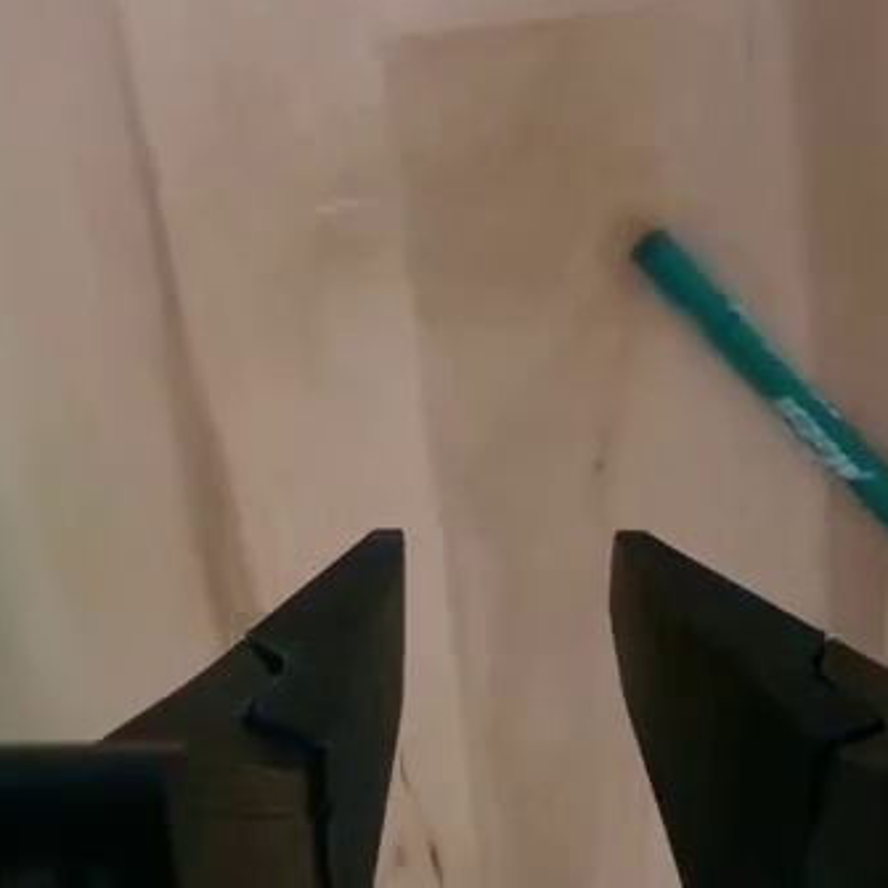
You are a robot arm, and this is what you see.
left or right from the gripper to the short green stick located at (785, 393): right
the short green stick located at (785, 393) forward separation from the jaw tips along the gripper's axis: 6 centimeters
